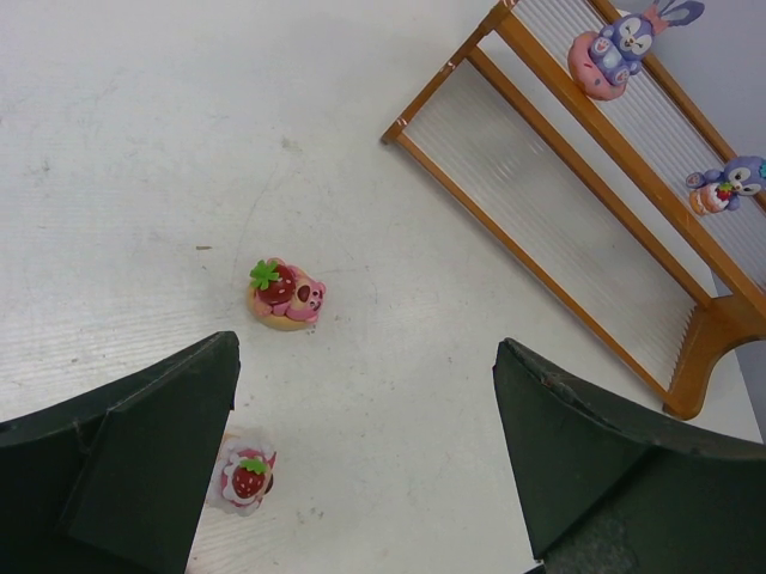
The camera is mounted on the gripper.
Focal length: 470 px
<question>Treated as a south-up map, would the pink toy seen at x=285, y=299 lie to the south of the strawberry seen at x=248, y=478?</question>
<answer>yes</answer>
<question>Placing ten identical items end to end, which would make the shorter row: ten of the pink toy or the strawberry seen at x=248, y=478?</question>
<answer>the strawberry</answer>
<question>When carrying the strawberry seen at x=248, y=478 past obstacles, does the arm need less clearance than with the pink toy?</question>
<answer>yes</answer>
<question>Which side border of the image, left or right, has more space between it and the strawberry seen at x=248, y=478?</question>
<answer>right</answer>
